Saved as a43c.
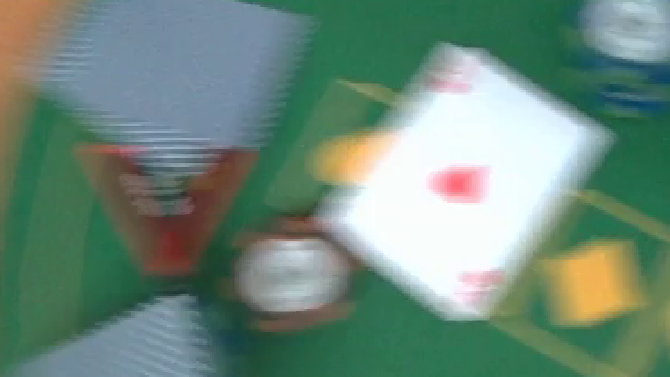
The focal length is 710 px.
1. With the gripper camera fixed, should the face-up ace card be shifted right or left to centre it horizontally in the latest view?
left
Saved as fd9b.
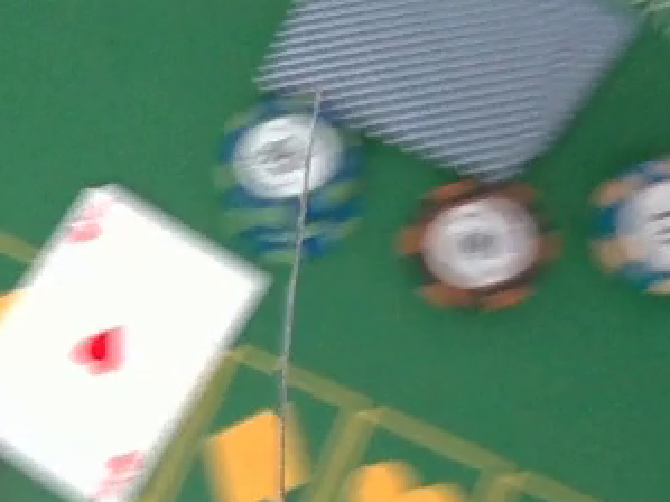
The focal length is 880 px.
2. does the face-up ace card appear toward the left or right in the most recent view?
left
